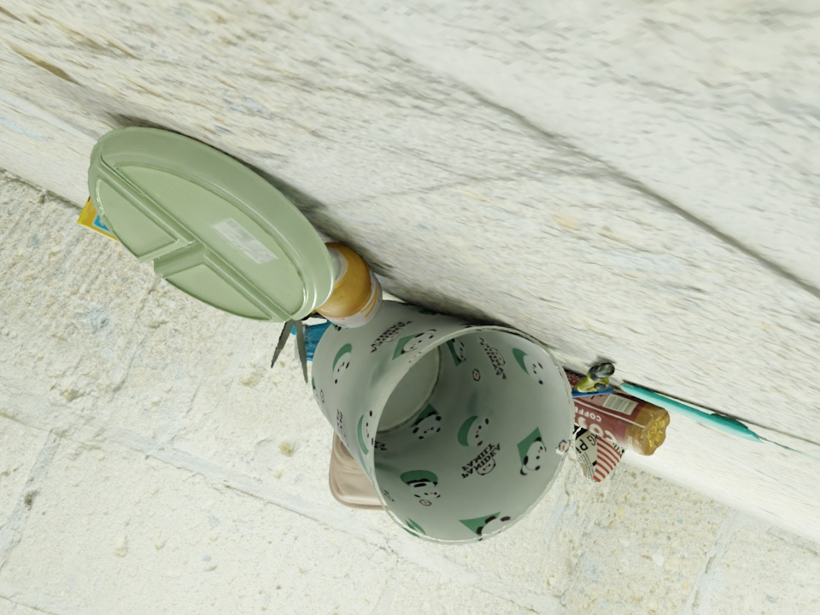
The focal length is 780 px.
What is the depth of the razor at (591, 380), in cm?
75.7
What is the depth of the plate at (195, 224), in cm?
65.3
